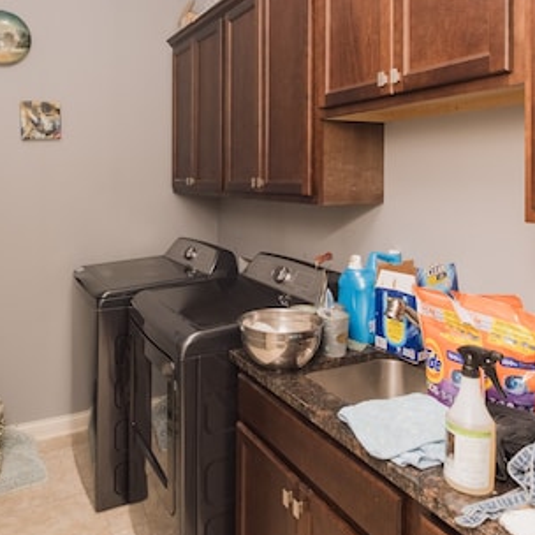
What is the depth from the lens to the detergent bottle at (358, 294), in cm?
168.6
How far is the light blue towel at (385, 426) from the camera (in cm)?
111.4
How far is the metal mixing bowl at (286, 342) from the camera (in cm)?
148.3
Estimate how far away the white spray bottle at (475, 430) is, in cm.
92.0
